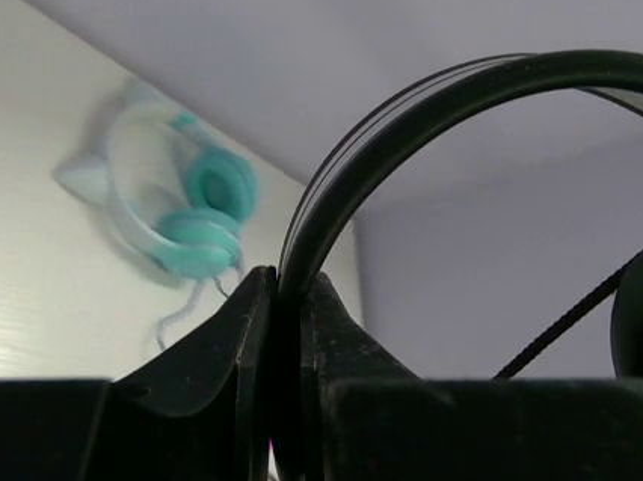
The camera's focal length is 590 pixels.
- Which side of the image should the headphones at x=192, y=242 move toward to become horizontally centred?
[a] left
[b] right
- b
- Considering only width, is the headphones too wide to pass between fingers opened to 10 cm?
[a] Yes
[b] No
- a
